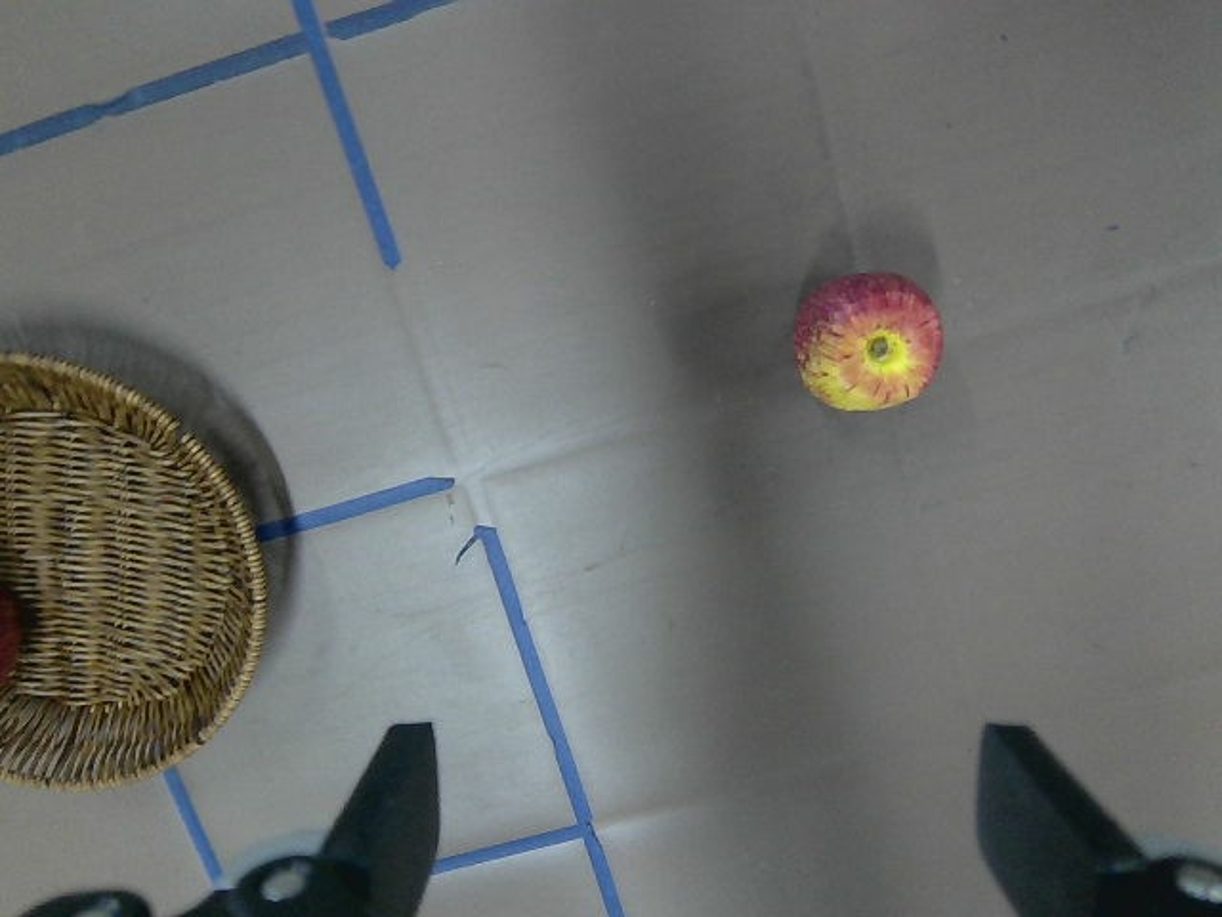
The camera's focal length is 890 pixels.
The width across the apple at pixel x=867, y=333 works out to 6.9 centimeters.
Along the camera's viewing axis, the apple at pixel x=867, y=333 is 42.0 centimeters out.
